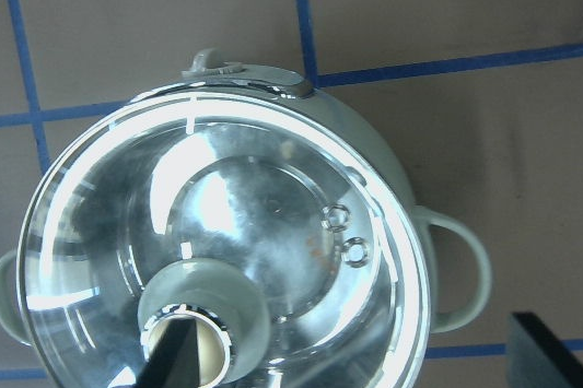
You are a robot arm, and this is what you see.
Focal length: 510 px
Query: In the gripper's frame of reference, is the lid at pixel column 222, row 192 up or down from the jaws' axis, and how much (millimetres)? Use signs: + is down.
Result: -7
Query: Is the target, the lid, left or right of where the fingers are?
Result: left
